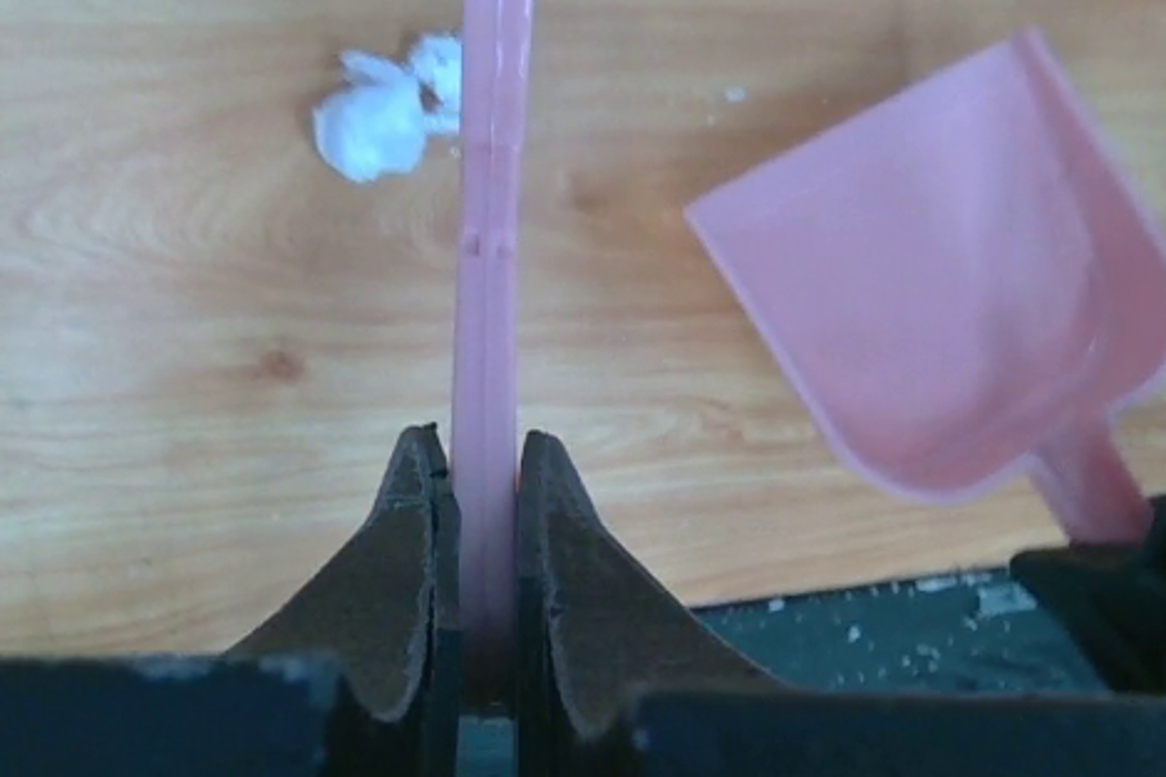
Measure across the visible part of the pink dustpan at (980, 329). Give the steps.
True span ≈ 13.3 cm
Edge pixels: (821, 428), (1152, 224)
Span in the image = √((1152 - 821)² + (428 - 224)²) = 389 px
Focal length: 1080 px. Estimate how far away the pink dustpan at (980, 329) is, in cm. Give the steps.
Depth = focal length · true span / span in the image = 1080 · 13.3 / 389 = 36.9 cm
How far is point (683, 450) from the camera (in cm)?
43.6
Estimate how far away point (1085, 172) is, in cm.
35.9
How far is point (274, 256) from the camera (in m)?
0.38
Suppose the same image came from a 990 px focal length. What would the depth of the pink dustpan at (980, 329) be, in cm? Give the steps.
Depth = focal length · true span / span in the image = 990 · 13.3 / 389 = 33.8 cm
